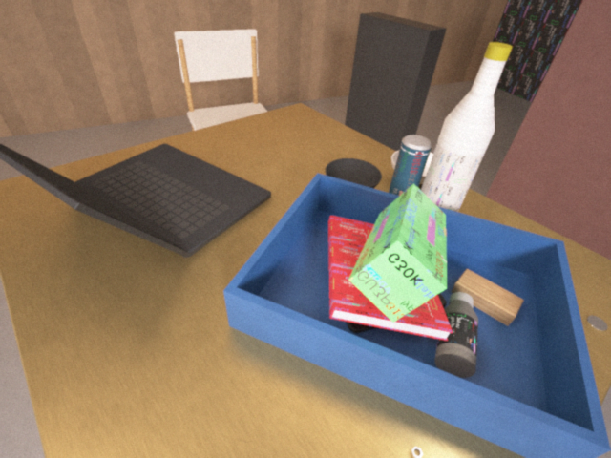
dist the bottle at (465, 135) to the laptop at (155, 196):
0.548m.
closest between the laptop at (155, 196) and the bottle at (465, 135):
The bottle.
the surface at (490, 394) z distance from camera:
0.329m.
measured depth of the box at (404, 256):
0.336m.
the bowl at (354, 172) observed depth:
0.747m.
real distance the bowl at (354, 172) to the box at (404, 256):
0.438m.
